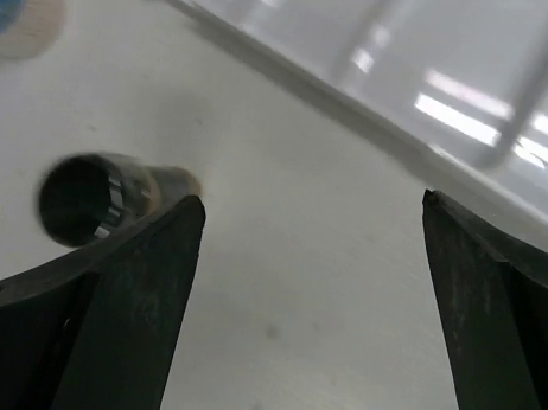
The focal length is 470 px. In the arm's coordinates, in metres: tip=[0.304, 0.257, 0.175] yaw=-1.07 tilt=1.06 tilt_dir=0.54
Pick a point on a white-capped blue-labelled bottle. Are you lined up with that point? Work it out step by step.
White-capped blue-labelled bottle: pixel (6, 11)
Where the gripper would land if lowered vertically: (337, 216)
Offset right in the image ≈ -0.188 m
Offset up in the image ≈ 0.118 m
Image right, in the arm's axes = (cos(yaw), sin(yaw)) = (cos(-1.07), sin(-1.07)) = (0.480, -0.877)
Image up, in the arm's axes = (-sin(yaw), cos(yaw)) = (0.877, 0.480)
Move = offset right × image right + offset up × image up = -0.188 × (0.480, -0.877) + 0.118 × (0.877, 0.480) = (0.013, 0.222) m
Target = tip + move = (0.304, 0.257) + (0.013, 0.222) = (0.317, 0.479) m
Distance to move = √(0.013² + 0.222²) = 0.222 m
Lined up (within 0.02 m)? 0.222 ≥ 0.02, so no
